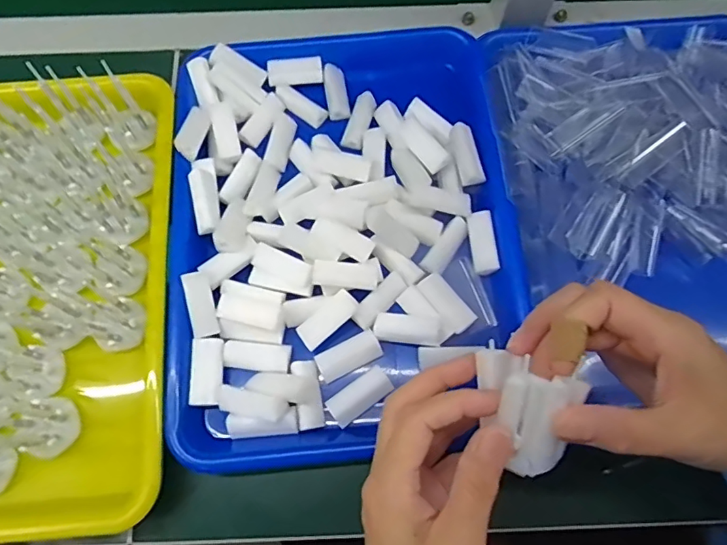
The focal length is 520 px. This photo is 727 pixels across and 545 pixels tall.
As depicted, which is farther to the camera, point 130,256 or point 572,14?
point 572,14

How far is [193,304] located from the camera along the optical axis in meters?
0.362

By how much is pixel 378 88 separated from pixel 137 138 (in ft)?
0.671

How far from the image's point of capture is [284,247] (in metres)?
0.377

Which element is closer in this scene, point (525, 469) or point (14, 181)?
point (525, 469)

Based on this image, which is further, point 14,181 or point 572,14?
point 572,14

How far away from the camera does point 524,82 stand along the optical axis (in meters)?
0.388

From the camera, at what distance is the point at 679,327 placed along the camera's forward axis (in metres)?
0.248

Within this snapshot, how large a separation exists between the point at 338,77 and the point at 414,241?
159 millimetres

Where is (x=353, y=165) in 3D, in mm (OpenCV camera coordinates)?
(-8, -81, 391)

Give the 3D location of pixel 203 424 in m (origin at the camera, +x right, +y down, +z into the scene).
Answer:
(-0.107, 0.102, 0.346)

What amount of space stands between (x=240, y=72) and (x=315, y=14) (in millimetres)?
91

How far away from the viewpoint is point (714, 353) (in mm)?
249

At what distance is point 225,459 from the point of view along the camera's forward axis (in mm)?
335

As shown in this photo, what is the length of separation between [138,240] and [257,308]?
109 mm

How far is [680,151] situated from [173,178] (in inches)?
14.59

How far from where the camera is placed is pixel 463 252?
0.382m

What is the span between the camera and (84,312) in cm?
37.7

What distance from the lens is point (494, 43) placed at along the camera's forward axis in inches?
16.60

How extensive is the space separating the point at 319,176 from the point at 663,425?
0.275 meters

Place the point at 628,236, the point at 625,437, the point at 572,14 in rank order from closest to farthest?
1. the point at 625,437
2. the point at 628,236
3. the point at 572,14

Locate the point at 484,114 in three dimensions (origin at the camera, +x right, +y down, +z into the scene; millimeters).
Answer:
(92, -122, 397)

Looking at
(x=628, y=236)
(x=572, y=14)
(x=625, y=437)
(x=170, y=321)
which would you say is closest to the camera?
(x=625, y=437)
